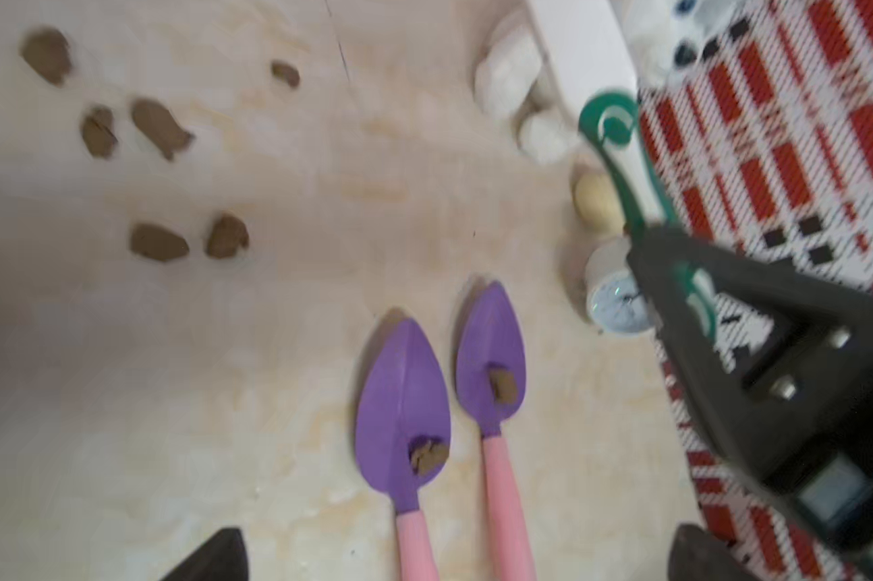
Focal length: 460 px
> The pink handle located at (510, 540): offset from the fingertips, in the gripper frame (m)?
right by 0.035 meters, then down by 0.178 meters, then forward by 0.132 meters
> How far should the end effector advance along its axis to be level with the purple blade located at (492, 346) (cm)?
23.6 centimeters
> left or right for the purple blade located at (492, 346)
right
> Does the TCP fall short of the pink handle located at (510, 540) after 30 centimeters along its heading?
nope
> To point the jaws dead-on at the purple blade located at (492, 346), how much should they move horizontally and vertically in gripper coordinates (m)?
right by 0.028 meters, then down by 0.107 meters
